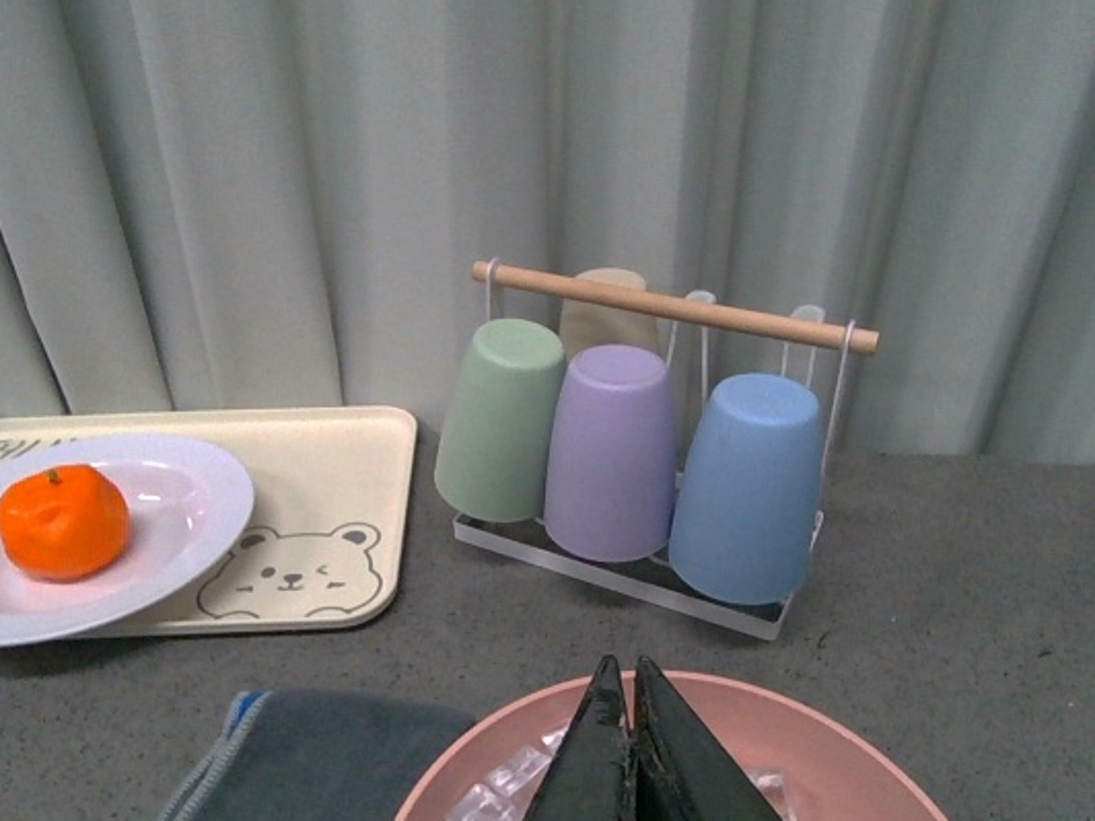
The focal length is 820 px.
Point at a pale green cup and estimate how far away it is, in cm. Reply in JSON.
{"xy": [511, 371], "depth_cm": 45.4}
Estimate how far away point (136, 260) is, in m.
0.637
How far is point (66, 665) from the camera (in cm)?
48.3
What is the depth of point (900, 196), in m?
0.611
